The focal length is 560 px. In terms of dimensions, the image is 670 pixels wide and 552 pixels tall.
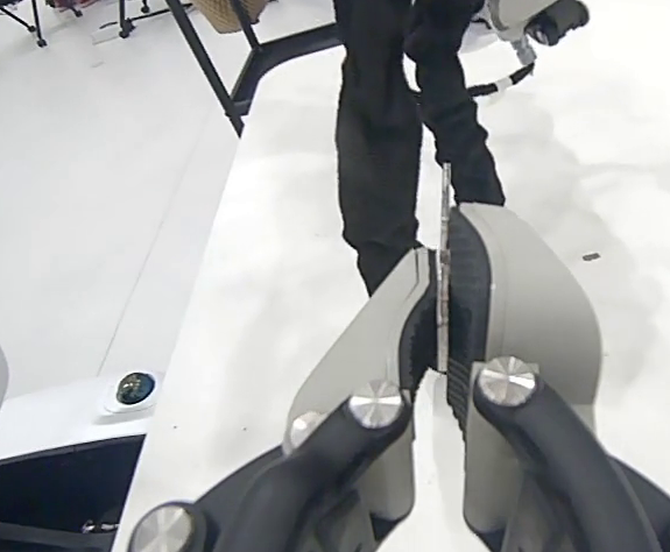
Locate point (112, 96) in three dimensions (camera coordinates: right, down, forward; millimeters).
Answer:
(-1148, -926, 3078)

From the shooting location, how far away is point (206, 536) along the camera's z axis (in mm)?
77

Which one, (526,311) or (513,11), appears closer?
(526,311)

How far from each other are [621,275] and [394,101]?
201 mm

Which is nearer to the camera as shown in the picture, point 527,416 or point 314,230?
point 527,416

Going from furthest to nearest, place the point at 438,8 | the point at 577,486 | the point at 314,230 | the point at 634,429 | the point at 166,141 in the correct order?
the point at 166,141, the point at 314,230, the point at 634,429, the point at 438,8, the point at 577,486

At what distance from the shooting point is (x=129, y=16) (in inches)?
162.19

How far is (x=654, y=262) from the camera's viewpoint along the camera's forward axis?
1.025 ft

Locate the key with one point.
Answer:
[445, 261]

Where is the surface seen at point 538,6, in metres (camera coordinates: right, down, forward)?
(0.073, -0.102, 0.196)

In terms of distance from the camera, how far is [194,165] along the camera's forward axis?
227.6 centimetres

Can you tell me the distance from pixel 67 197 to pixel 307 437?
2511 mm

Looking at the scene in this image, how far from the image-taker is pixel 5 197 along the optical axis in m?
2.49

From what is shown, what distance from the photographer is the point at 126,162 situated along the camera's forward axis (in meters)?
2.46

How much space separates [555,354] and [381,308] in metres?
0.03

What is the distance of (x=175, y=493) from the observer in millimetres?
331

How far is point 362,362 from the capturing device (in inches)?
3.78

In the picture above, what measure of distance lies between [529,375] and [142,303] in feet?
5.72
